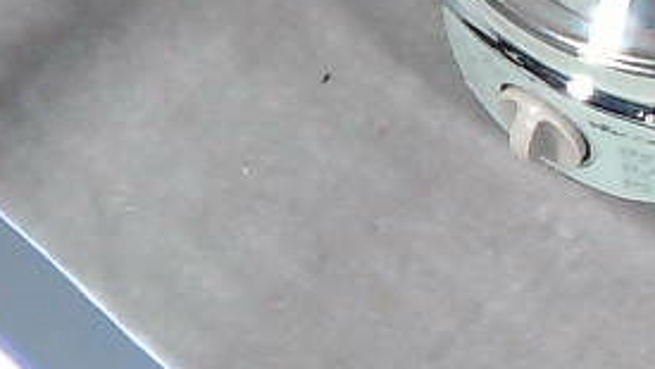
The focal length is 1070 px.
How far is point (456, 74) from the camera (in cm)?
50.6
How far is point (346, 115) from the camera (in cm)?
51.4
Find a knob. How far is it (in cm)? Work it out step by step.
Position in the image: (541, 132)
Edge pixels: (503, 110), (582, 163)
Size in the image = sqrt((582 - 503)**2 + (163 - 110)**2) = 95 px
Physical size ~ 3.6 cm
Distance = focal length * physical size / size in the image = 1070 * 3.6 / 95 = 40.5 cm
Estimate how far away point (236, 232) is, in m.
0.509
